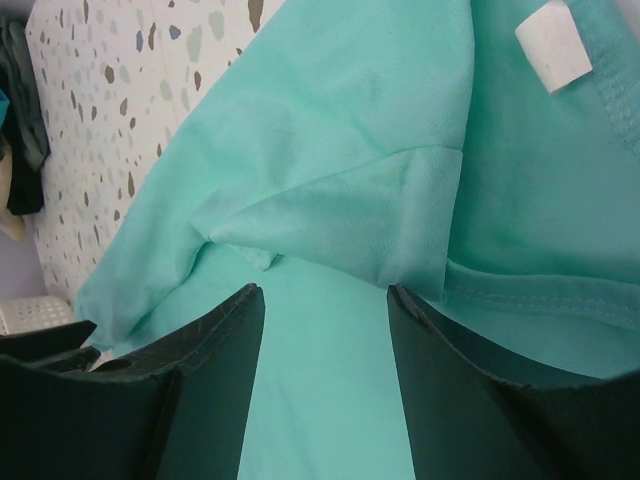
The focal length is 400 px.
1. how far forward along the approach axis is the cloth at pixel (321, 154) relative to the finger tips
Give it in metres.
About 0.064 m.
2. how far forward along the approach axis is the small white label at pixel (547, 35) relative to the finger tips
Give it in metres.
About 0.043 m.
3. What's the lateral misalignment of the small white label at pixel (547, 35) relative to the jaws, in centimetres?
Right by 6.8 cm.
